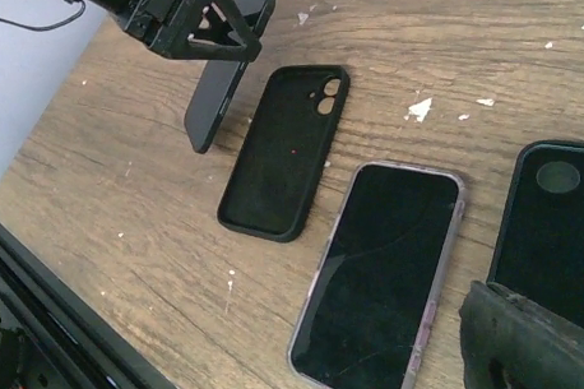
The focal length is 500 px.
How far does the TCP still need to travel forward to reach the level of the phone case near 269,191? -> 264 mm.
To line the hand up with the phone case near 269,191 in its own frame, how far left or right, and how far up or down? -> Right 33 mm; down 135 mm.
